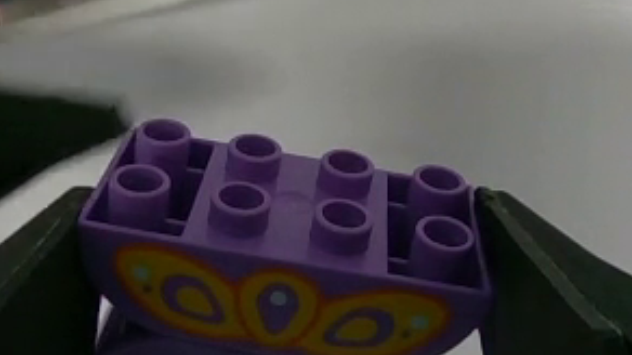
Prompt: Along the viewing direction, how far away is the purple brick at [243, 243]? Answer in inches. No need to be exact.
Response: About 5 inches

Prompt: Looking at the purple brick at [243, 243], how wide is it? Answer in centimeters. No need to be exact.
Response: About 3 centimeters

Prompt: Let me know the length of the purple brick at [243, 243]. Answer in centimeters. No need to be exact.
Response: About 6 centimeters

